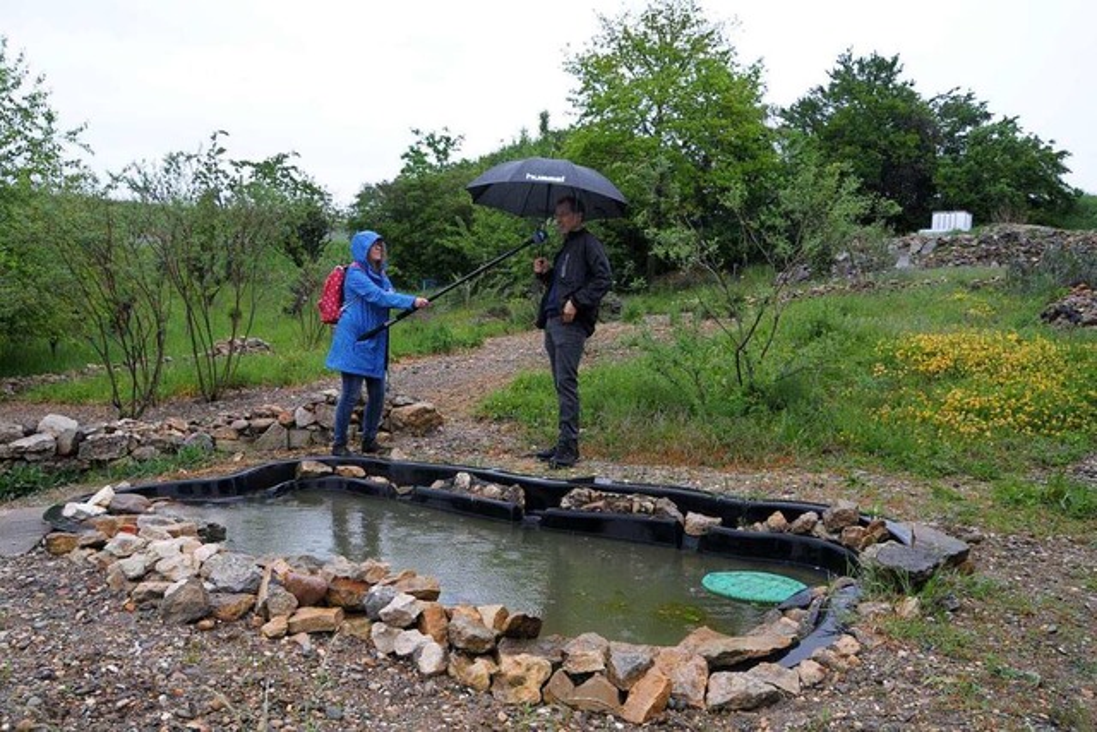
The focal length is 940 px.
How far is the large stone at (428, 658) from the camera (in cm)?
349.2
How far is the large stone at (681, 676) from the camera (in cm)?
341.6
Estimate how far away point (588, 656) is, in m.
3.420
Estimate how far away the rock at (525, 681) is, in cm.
335.5
